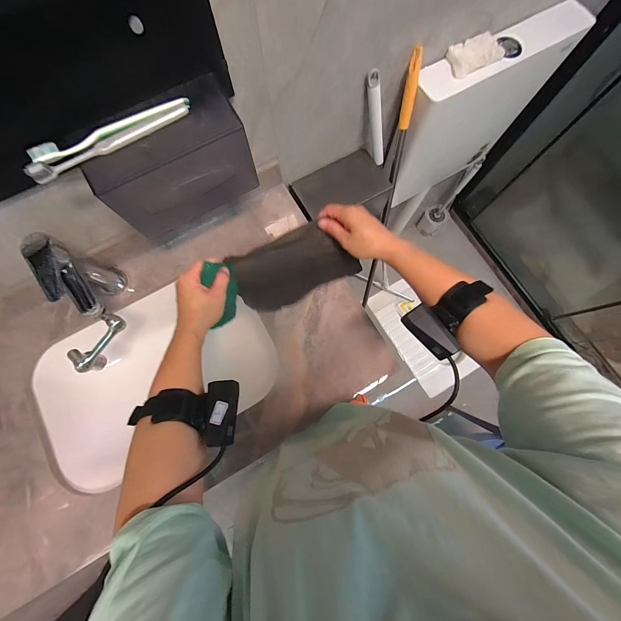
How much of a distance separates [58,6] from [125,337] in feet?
1.752

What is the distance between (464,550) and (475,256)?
1559 mm

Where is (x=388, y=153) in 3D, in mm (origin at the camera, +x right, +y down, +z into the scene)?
(201, -403, 699)

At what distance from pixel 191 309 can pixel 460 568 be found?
1.161 ft

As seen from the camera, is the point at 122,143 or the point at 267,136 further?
the point at 267,136

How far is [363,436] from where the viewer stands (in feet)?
1.068

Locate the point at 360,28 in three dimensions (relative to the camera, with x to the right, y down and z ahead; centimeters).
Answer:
(7.3, -41.6, 40.1)

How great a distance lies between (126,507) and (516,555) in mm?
298

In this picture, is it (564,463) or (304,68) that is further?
(304,68)

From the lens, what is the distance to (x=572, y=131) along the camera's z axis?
143.5cm

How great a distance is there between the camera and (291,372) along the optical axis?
50.1 centimetres

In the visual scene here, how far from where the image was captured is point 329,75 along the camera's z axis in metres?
0.436

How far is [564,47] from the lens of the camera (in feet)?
1.952

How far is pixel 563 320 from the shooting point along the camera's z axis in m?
1.297

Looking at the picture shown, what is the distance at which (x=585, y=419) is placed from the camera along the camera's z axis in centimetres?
20.8

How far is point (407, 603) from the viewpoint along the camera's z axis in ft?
0.509

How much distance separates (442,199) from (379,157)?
2.709 ft

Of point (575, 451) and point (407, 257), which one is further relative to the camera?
point (407, 257)

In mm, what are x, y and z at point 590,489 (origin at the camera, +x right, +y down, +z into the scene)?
(177, 113, 172)

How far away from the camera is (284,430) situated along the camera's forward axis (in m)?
0.482

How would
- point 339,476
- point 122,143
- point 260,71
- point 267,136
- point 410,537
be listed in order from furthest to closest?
point 267,136 > point 260,71 > point 122,143 > point 339,476 > point 410,537

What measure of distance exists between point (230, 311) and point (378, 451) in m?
0.291

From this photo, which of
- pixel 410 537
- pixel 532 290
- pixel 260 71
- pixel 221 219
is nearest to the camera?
pixel 410 537
